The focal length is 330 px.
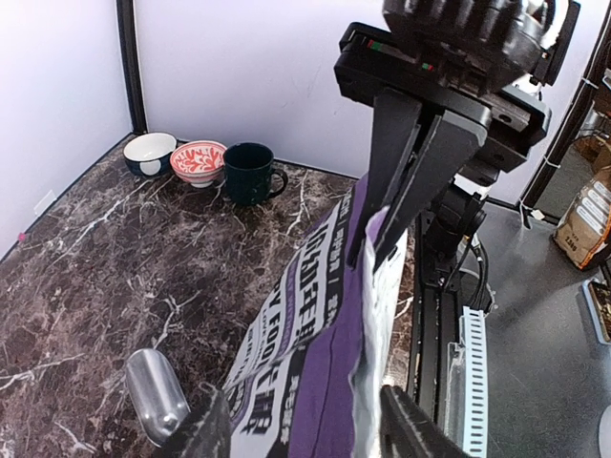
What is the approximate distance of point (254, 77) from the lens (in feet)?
2.157

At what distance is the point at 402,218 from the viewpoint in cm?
12.5

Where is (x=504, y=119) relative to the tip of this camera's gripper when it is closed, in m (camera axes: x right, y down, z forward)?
(0.086, -0.102, 0.023)

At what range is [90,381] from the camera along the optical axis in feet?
1.099

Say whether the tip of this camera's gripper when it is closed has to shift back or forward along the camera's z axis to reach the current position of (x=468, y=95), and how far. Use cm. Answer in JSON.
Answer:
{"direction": "forward", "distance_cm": 2.0}

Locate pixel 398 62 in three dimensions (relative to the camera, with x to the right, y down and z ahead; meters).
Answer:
(0.041, -0.068, 0.116)

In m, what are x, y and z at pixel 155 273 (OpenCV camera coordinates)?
(-0.218, 0.066, 0.468)

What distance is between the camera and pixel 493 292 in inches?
19.52

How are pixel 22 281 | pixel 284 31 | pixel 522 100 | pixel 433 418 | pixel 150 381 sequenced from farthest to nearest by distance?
pixel 284 31 > pixel 22 281 > pixel 433 418 > pixel 150 381 > pixel 522 100

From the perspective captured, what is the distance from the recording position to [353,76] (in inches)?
4.90

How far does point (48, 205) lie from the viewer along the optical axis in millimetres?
558

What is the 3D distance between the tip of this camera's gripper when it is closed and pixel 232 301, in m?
0.375

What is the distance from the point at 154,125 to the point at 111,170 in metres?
0.227

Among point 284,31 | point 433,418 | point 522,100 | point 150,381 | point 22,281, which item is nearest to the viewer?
point 522,100

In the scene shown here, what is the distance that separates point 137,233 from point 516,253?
72.6 centimetres

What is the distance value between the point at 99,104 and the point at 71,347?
0.559m

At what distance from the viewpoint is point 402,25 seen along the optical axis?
6.9cm

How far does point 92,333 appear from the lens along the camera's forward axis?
382mm

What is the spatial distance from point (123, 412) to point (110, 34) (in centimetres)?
76.0

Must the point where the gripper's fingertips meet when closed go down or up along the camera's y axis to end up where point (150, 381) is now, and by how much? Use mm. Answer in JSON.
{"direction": "down", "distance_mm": 109}

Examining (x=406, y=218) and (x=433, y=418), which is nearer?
(x=406, y=218)

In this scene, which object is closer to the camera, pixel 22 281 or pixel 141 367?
pixel 141 367

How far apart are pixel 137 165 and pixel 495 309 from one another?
692 mm

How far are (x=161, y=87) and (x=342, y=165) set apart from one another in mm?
490

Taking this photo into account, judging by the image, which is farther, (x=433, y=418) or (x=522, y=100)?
(x=433, y=418)

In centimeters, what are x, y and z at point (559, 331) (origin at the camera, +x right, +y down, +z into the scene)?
(47.4, 18.2, 44.0)

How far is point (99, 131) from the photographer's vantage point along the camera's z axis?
66.7 centimetres
